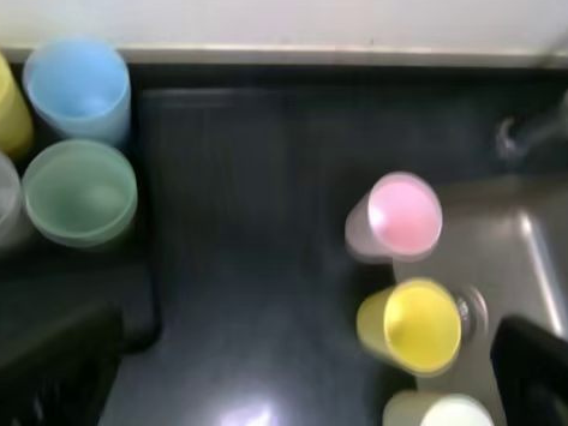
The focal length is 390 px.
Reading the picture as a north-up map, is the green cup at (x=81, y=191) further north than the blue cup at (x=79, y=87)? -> no
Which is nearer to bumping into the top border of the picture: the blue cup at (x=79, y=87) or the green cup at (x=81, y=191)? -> the blue cup
